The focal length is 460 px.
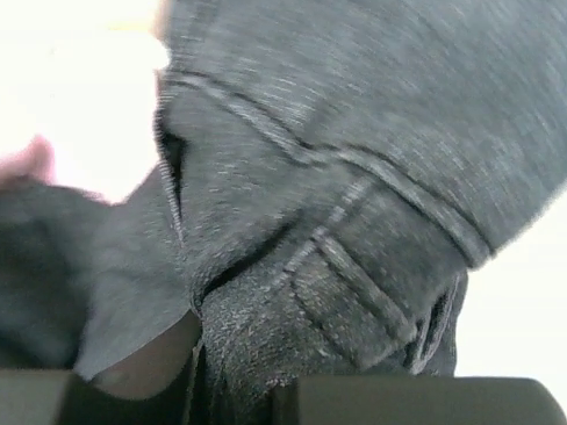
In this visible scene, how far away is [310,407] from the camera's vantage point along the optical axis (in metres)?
0.031

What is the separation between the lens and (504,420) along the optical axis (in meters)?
0.032

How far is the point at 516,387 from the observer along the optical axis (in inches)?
1.32

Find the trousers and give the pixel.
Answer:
[352, 188]

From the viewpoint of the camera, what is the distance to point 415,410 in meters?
0.032

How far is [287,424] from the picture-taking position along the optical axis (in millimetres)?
30

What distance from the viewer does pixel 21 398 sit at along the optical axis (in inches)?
1.21
